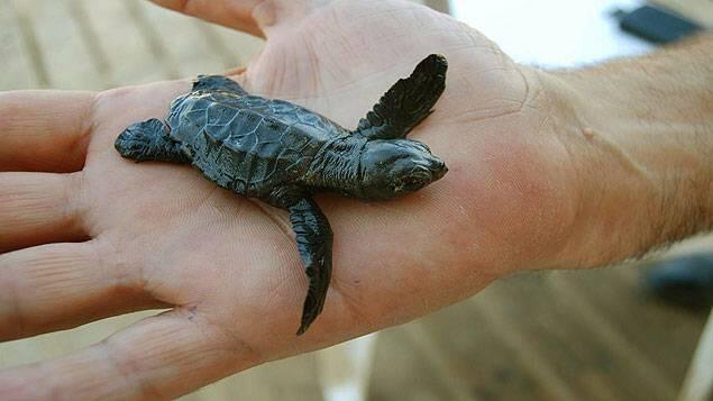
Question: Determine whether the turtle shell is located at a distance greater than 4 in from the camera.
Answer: yes

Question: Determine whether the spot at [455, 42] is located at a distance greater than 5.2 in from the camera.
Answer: yes

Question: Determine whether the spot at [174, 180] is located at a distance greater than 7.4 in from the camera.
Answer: yes

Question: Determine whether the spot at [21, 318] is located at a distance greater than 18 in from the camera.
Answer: no

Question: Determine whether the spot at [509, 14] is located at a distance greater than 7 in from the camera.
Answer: yes

